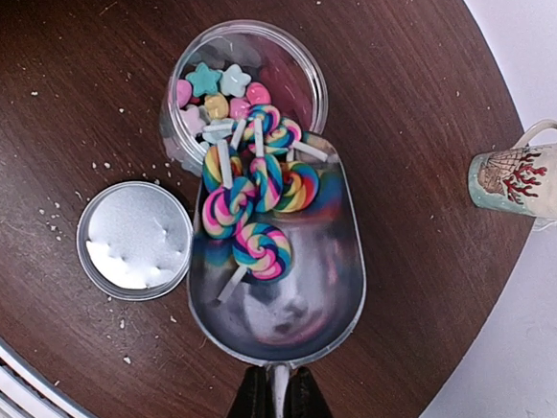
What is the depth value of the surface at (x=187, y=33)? Approx. 229mm.
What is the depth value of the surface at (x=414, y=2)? Approx. 334mm.
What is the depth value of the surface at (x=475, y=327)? Approx. 422mm.
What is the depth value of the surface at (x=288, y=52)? Approx. 171mm.
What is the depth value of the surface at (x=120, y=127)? Approx. 214mm.
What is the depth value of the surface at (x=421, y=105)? Approx. 338mm.
